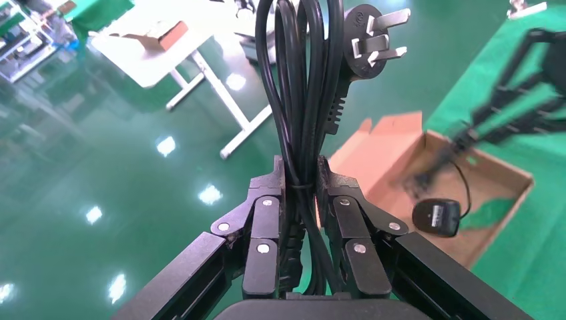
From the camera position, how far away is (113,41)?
1.459m

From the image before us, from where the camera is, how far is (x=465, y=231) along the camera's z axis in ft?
1.464

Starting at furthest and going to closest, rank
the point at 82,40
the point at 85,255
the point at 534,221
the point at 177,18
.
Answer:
the point at 82,40, the point at 85,255, the point at 177,18, the point at 534,221

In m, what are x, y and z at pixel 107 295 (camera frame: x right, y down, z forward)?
(-0.797, 0.597, 1.304)

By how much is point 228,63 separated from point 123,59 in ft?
3.153

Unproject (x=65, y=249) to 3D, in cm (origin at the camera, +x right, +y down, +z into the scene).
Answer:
(-118.5, 46.6, 156.4)

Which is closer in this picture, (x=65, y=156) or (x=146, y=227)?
(x=146, y=227)

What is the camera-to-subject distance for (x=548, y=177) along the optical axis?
0.452 metres

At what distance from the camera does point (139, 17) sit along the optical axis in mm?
1409

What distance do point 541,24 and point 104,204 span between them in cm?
195.9

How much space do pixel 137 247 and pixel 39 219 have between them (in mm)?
905

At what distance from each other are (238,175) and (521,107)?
1.122 meters

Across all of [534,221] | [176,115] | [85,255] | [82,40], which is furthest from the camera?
[82,40]

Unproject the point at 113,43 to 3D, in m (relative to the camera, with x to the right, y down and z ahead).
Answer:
(-0.855, -0.602, 1.443)

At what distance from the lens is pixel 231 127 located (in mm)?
1629

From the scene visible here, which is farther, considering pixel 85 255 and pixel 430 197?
pixel 85 255

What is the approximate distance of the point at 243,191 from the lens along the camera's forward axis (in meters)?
1.365

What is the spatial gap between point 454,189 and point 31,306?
75.45 inches

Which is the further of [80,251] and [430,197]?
[80,251]

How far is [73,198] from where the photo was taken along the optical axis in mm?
1786

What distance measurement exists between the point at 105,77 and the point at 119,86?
32.9 cm

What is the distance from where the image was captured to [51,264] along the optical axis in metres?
1.534

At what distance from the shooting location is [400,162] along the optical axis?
19.86 inches
